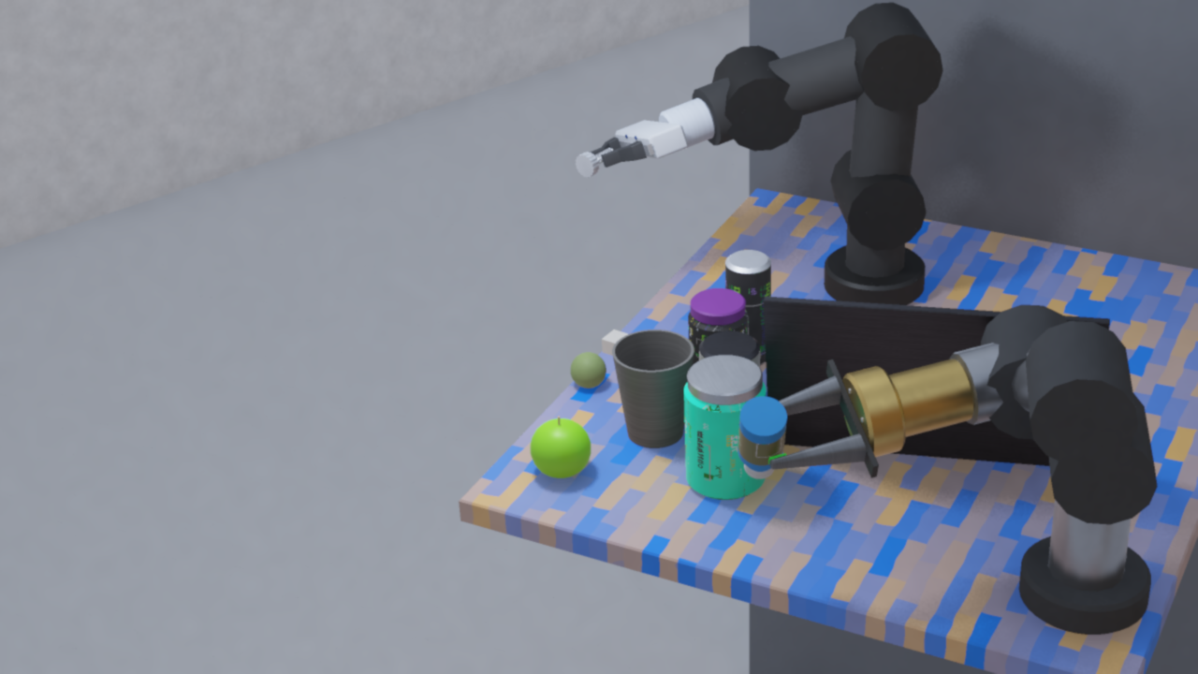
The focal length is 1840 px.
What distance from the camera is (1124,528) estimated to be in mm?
1722

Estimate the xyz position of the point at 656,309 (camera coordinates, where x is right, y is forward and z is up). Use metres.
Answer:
(0.072, 2.309, 0.035)

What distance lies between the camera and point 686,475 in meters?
1.978

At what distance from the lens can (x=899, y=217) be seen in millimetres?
2227

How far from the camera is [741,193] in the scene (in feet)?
15.129

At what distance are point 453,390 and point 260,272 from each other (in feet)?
2.425

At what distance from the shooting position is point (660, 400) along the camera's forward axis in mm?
2003

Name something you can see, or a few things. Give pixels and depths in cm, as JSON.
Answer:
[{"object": "bottle", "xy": [761, 434], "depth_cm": 171.3}, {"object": "cup", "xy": [653, 385], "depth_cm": 198.9}]

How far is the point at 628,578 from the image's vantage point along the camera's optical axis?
130.26 inches

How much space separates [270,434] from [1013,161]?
1.876 metres

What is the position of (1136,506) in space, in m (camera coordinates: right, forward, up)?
(0.488, 1.674, -0.154)

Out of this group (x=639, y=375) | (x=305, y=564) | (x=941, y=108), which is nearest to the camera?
(x=639, y=375)

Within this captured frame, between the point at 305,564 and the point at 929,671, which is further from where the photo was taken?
the point at 305,564

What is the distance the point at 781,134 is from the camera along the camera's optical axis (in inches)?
87.84

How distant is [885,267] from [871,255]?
0.025 meters

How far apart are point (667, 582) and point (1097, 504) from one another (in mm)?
1674

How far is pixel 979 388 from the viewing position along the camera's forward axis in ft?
5.757

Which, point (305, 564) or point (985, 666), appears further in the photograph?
point (305, 564)
